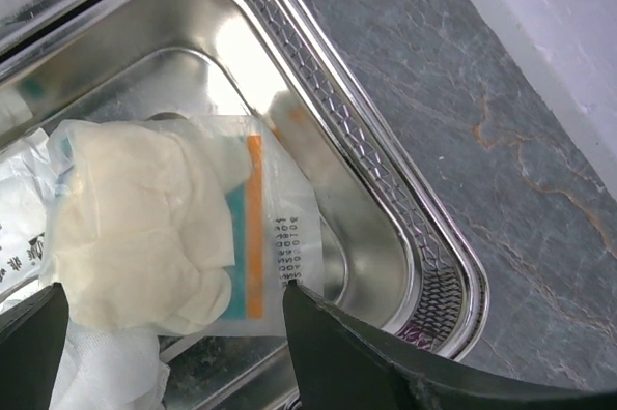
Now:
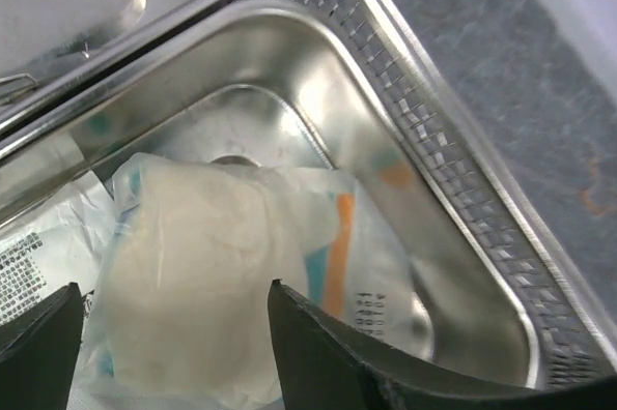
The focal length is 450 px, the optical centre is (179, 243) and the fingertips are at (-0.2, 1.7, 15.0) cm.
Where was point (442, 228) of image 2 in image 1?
[338, 164]
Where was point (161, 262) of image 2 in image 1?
[97, 212]
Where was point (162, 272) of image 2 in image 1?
[100, 220]
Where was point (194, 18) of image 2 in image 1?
out of view
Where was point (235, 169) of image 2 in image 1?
[156, 124]
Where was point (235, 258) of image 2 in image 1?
[162, 200]
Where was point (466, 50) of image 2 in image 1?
[372, 0]
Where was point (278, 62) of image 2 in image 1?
[201, 26]
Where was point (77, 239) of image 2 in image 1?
[28, 188]
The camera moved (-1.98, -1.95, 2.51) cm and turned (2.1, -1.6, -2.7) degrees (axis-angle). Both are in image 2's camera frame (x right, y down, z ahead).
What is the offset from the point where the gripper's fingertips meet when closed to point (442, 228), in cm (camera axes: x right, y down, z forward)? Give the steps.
Match in image 1: (338, 164)
Lens distortion: small
Corrected for the turn = (338, 164) rotated by (-2.1, 1.6, 2.7) degrees = (355, 188)
Parallax in x = 355 − 442 = -87 px
Pixels from centre = 355 − 179 = 176 px
Depth = (focal length × move right − pixels from centre × move ahead) ÷ parallax = (450 × (-1.98) − 176 × 2.51) ÷ (-87) = (-891 − 441.76) ÷ (-87) = -1332.76 ÷ (-87) = 15.3 cm
Right of the camera = (x − centre x) × depth ÷ focal length = (442 − 179) × 15.3 ÷ 450 = 8.9 cm
Down from the camera = (y − centre y) × depth ÷ focal length = (228 − 243) × 15.3 ÷ 450 = -0.5 cm
From the fingertips = (right, down, depth) − fingertips = (8.9, -0.5, 15.3) − (-0.2, 1.7, 15.0) = (9.1, -2.2, 0.3) cm
Would the fingertips close on that exact spot? no
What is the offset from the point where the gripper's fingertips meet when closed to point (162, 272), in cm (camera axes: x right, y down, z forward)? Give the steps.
Match in image 1: (100, 220)
Lens distortion: small
Corrected for the turn = (100, 220) rotated by (-2.1, 1.6, 2.7) degrees = (114, 233)
Parallax in x = 114 − 162 = -48 px
Pixels from centre = 114 − 179 = -65 px
Depth = (focal length × move right − pixels from centre × move ahead) ÷ parallax = (450 × (-1.98) − (-65) × 2.51) ÷ (-48) = (-891 − (-163.15)) ÷ (-48) = -727.85 ÷ (-48) = 15.2 cm
Right of the camera = (x − centre x) × depth ÷ focal length = (162 − 179) × 15.2 ÷ 450 = -0.6 cm
Down from the camera = (y − centre y) × depth ÷ focal length = (272 − 243) × 15.2 ÷ 450 = 1.0 cm
From the fingertips = (right, down, depth) − fingertips = (-0.6, 1.0, 15.2) − (-0.2, 1.7, 15.0) = (-0.4, -0.7, 0.2) cm
Would the fingertips close on that exact spot? maybe
